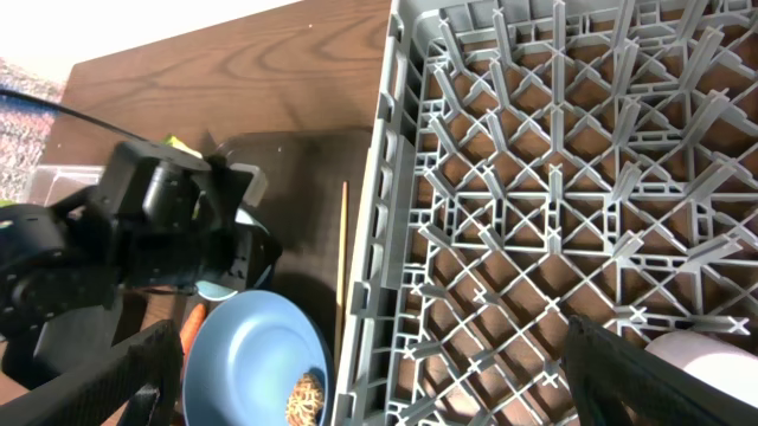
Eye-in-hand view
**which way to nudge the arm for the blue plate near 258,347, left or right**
Left.

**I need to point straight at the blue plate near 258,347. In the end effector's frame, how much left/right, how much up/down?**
14.8 cm left, 28.5 cm down.

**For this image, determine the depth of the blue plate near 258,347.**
About 48.1 cm.

